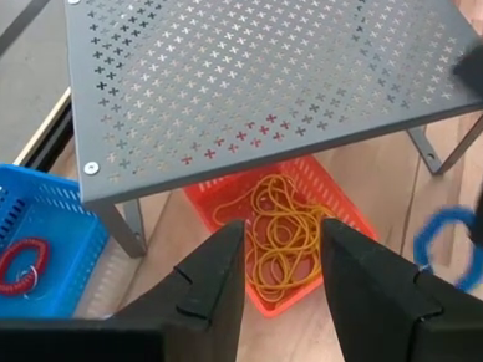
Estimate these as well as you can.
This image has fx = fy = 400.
Give me the in-plane correction for aiming the gripper at the grey rack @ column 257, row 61. Answer: left: 0.004 m and up: 0.023 m
on the wrist cam picture how far up or down is the orange bin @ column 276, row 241 from where the fingers aim Answer: down: 0.136 m
What's the distance to the orange bin from the camera position? Answer: 0.364 m
What's the approach distance from the fingertips to the grey rack? Answer: 0.213 m
